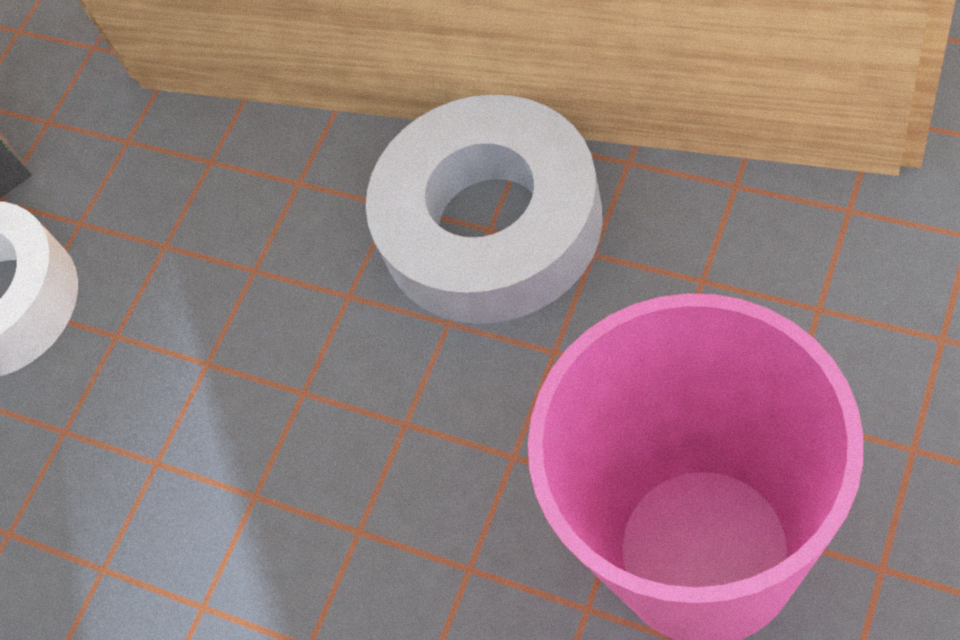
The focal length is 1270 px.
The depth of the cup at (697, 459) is 32 centimeters.
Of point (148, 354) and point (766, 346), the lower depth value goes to point (766, 346).
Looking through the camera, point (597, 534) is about 30 centimeters away.
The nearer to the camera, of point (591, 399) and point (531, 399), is point (591, 399).
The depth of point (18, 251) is 39 centimeters.
